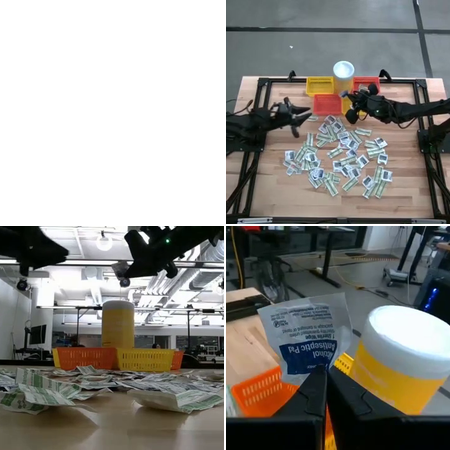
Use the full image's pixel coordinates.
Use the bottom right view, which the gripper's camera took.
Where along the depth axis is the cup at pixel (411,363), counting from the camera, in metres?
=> Close to 0.207 metres.
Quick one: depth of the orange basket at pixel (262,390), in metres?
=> 0.345 metres from the camera.
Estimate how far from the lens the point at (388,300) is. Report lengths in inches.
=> The point at (388,300) sits about 125.5 inches away.
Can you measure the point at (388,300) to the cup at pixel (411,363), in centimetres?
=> Straight line: 311.4 centimetres.
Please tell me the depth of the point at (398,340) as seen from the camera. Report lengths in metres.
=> It's about 0.207 metres away.
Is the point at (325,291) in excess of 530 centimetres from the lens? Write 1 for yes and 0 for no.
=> 0
